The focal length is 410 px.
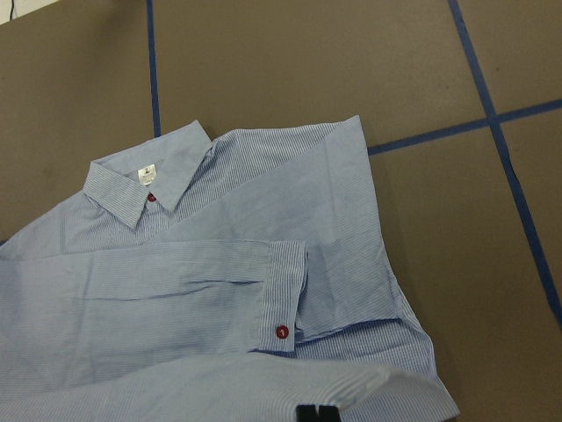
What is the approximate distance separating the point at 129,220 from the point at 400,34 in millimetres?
400

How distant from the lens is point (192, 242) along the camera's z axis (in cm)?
48.3

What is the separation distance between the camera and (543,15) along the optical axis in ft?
1.46

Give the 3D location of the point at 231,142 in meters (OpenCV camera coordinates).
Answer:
(-0.063, -0.083, 0.504)

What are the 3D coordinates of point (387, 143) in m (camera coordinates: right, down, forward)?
(0.118, -0.074, 0.453)

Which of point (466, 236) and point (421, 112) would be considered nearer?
point (466, 236)

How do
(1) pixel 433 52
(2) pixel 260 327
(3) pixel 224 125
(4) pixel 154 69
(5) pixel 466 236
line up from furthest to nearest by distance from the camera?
(4) pixel 154 69 → (3) pixel 224 125 → (1) pixel 433 52 → (2) pixel 260 327 → (5) pixel 466 236

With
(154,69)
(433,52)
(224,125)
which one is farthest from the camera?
(154,69)

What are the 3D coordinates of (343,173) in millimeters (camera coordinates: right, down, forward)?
(69, -40, 452)

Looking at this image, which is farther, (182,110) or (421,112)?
(182,110)

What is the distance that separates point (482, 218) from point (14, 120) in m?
0.67

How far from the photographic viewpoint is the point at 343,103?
479 millimetres

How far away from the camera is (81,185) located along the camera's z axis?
1.817 ft

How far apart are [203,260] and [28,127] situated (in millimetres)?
370

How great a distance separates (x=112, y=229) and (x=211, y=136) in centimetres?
17.2

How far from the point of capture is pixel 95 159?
559mm

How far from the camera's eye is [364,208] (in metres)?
0.44

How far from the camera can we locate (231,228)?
1.561 ft

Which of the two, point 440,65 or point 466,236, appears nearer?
point 466,236

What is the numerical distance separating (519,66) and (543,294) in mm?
241

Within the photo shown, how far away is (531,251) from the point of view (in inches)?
15.22

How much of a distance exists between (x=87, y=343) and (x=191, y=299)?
140 millimetres

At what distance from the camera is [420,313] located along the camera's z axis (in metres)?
0.40
